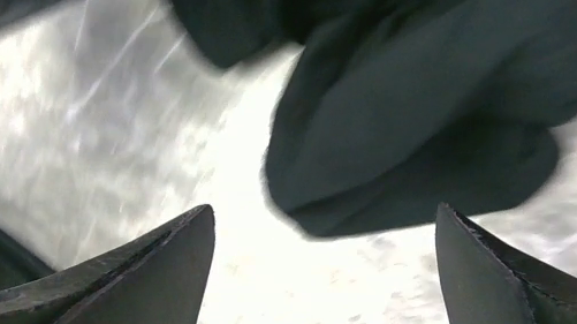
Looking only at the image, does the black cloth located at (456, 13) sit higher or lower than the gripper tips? Higher.
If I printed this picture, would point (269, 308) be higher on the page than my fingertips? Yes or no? No.
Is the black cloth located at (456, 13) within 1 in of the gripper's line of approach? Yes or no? No.
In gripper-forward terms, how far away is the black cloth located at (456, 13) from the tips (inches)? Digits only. 3.0
